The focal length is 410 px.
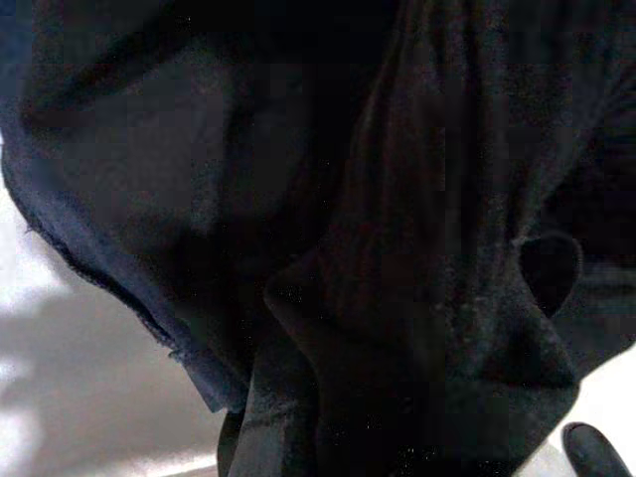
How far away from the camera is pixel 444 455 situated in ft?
0.196

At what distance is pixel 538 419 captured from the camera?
0.064m
